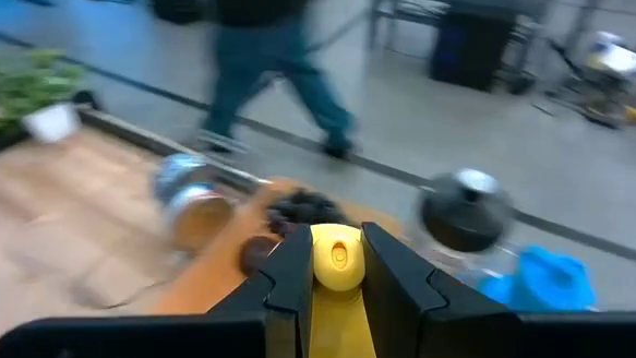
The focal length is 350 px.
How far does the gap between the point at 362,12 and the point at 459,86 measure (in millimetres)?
1579

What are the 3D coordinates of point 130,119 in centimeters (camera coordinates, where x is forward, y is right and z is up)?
(221.0, -119.0, 37.7)

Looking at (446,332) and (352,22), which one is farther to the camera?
(352,22)

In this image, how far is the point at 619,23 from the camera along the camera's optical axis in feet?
9.743

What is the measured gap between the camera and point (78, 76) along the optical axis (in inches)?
24.11

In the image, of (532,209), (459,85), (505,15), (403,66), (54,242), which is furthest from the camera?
(403,66)

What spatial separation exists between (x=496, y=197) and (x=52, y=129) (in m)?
0.709

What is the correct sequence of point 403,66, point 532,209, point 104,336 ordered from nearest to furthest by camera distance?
point 104,336, point 532,209, point 403,66

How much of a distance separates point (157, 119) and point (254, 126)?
628 millimetres

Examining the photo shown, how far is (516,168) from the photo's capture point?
194.3 centimetres

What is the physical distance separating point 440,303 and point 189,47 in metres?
3.352

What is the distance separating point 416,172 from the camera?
190.0 cm

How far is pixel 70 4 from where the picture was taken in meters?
3.743

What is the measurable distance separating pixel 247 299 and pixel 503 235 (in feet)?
0.779

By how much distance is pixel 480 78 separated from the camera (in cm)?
247.0

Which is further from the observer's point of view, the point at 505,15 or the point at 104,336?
the point at 505,15

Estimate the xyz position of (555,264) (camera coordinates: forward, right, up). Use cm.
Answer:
(24.2, 16.1, -5.8)

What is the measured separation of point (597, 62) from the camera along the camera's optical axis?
8.001 feet

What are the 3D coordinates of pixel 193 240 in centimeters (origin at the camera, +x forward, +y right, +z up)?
(44.5, -15.8, -7.8)

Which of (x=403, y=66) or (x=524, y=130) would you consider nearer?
(x=524, y=130)

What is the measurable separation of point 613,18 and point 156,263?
158.84 inches

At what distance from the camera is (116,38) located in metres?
3.124

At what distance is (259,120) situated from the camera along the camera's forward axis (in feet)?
7.337
